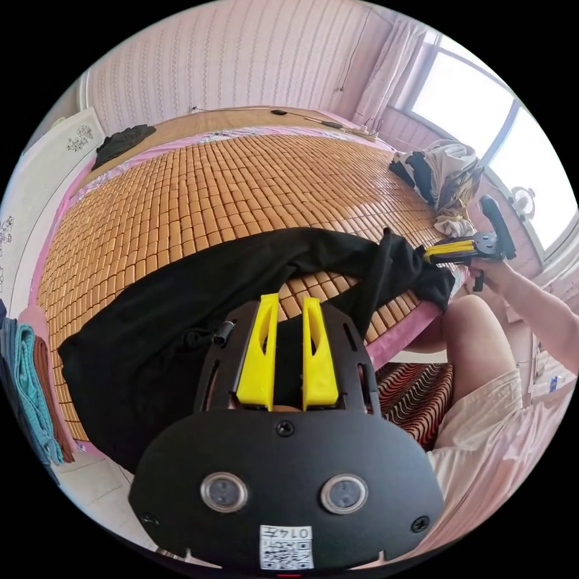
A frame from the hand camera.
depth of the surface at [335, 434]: 1.7 in
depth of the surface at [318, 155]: 19.3 in
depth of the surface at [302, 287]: 10.2 in
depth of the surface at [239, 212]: 12.0 in
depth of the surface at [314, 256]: 10.7 in
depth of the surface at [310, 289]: 10.2 in
